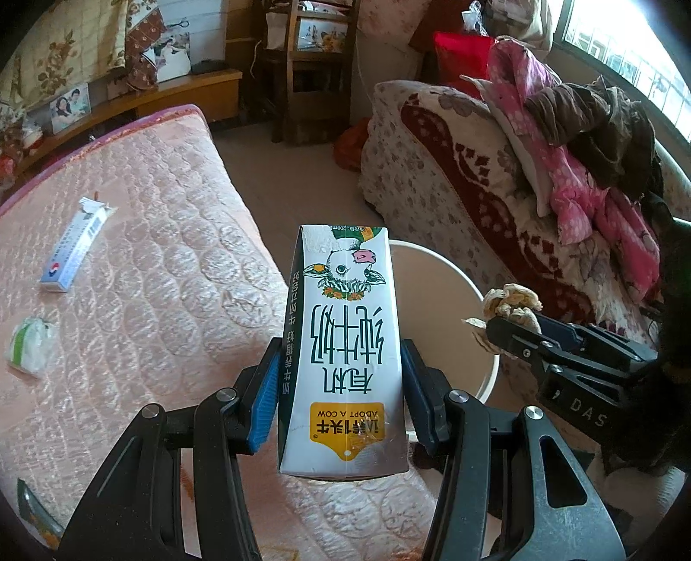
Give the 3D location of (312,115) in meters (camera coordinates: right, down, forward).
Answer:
(-0.143, -0.820, 1.122)

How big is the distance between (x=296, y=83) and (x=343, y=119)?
0.323 metres

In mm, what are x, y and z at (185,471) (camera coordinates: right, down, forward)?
(-97, 117, 111)

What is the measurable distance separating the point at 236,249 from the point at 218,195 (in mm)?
92

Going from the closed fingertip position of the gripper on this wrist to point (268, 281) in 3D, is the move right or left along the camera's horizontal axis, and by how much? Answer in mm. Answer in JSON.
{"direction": "left", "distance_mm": 57}

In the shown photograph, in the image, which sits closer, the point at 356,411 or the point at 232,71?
the point at 356,411

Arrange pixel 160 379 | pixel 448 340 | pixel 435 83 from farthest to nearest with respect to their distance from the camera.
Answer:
pixel 435 83, pixel 448 340, pixel 160 379

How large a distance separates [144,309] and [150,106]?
49.79 inches

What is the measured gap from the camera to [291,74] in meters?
0.919

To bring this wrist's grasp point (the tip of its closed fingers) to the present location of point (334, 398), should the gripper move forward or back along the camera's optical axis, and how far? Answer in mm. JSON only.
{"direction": "back", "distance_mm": 42}

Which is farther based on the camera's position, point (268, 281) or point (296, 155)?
point (296, 155)

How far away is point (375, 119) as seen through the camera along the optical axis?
0.720m

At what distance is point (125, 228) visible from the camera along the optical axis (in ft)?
0.707

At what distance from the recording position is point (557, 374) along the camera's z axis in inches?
3.20

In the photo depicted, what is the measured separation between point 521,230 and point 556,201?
4.07 inches

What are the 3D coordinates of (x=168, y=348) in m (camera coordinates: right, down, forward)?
(-0.125, 0.047, 0.158)

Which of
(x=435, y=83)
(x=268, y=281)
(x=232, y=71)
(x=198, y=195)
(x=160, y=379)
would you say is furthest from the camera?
(x=435, y=83)

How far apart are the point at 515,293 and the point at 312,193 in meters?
0.957

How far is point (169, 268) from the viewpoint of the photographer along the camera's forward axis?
19.7 cm

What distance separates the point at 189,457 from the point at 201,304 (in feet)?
0.373

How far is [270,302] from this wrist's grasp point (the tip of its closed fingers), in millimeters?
86

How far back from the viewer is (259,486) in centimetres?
11.8

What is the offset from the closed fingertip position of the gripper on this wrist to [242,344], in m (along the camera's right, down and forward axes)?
(-0.068, 0.008, 0.041)

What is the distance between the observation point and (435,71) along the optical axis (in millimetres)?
986

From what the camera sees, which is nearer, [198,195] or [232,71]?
[198,195]

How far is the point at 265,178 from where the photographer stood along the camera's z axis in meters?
1.037

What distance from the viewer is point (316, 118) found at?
114.5 centimetres
